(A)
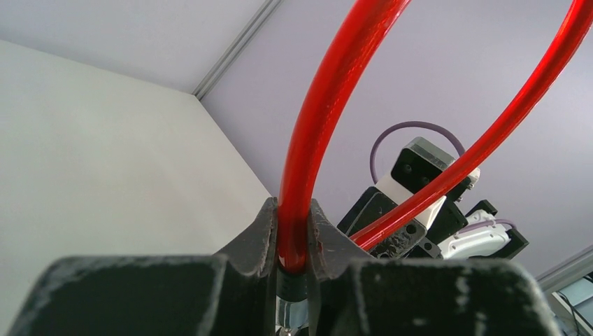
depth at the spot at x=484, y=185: 72.4 cm.
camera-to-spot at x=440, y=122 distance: 75.5 cm.
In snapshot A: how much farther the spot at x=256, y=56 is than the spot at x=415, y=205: 76.9 cm.
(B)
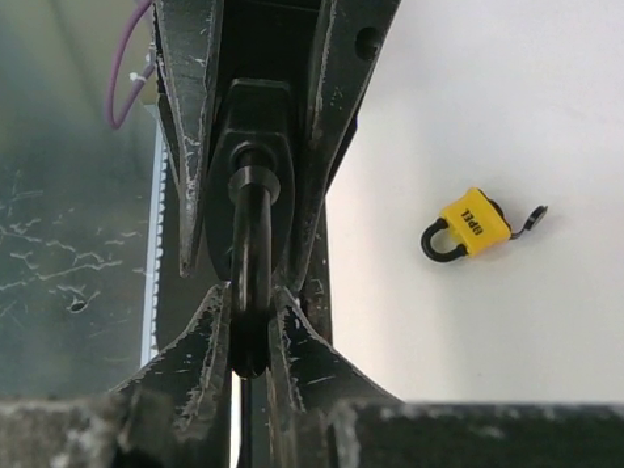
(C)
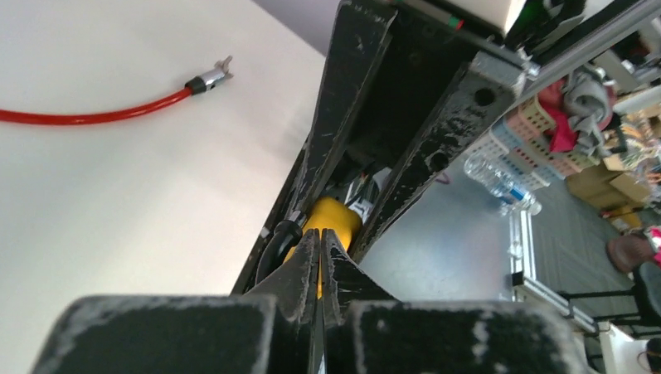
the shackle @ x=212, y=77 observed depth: 52.1 cm.
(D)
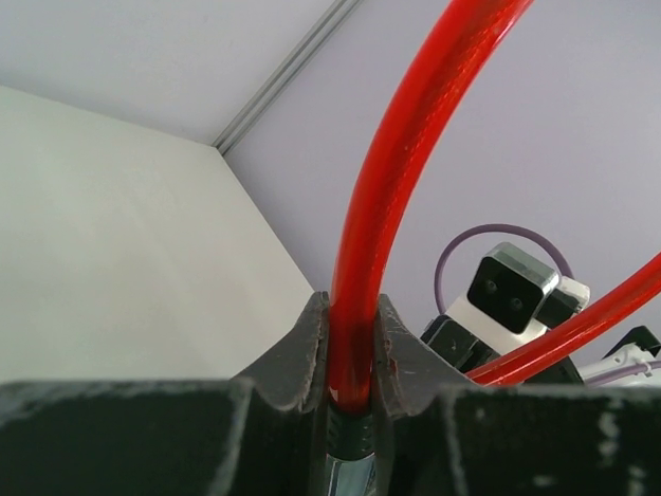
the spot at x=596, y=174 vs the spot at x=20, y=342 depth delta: 28.4 cm.
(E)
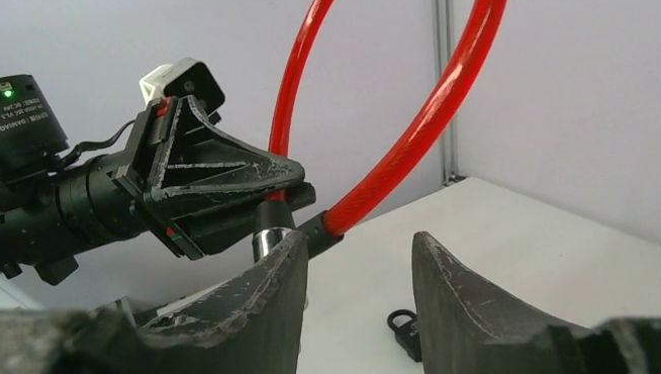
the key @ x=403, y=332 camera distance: 54.5 cm.
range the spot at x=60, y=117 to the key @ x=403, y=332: 55.9 cm.
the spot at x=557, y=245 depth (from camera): 68.8 cm.
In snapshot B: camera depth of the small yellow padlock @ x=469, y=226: 45.9 cm.
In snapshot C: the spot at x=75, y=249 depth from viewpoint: 35.6 cm.
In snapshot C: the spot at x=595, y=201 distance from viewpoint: 331.9 cm.
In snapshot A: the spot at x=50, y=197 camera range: 40.1 cm.
